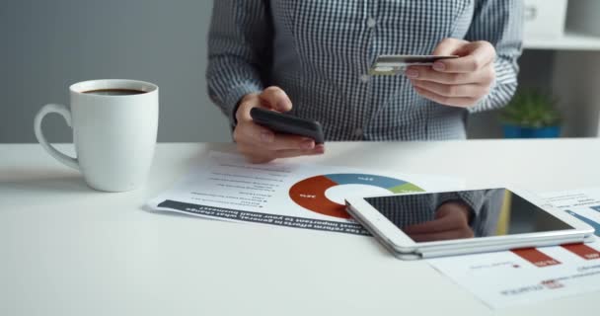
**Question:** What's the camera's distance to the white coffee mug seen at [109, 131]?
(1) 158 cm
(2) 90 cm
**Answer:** 2

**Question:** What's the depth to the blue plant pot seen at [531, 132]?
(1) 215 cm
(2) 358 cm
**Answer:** 1

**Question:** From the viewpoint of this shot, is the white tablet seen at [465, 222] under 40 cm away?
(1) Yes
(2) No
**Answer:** 2

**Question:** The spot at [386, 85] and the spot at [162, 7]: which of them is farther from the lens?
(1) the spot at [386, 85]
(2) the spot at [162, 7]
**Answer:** 2

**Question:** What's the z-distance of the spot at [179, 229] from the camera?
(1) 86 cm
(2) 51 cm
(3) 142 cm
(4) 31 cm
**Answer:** 1

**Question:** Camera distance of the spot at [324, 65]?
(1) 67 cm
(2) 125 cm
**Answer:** 2

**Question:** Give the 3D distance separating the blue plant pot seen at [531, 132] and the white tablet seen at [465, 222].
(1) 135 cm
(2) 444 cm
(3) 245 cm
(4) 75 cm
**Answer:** 1

